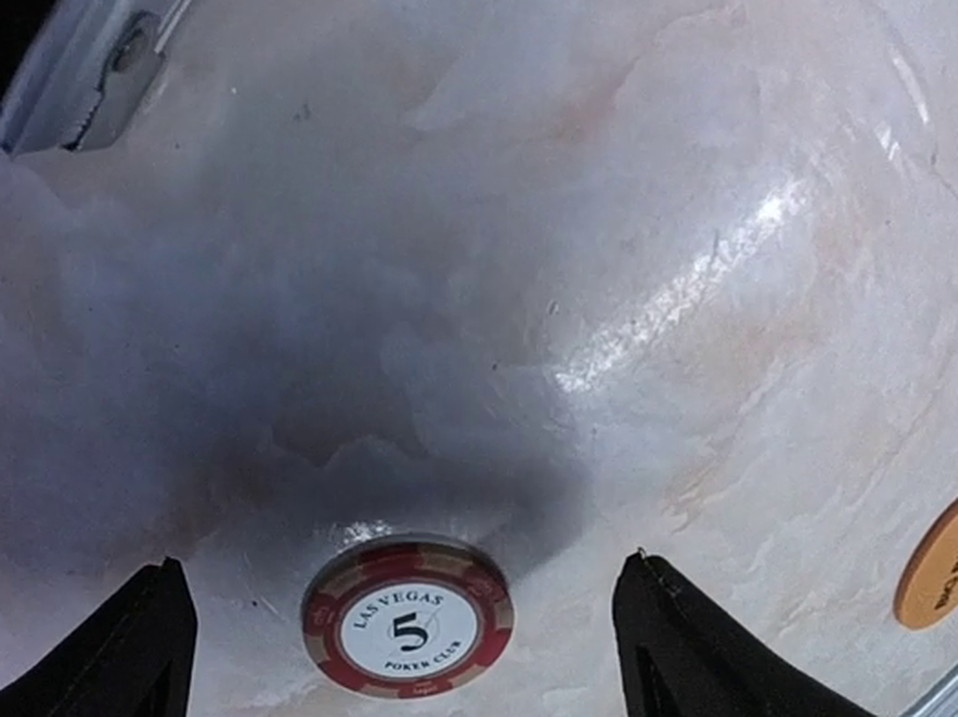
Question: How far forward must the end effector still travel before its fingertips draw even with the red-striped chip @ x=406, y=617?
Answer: Close to 0.008 metres.

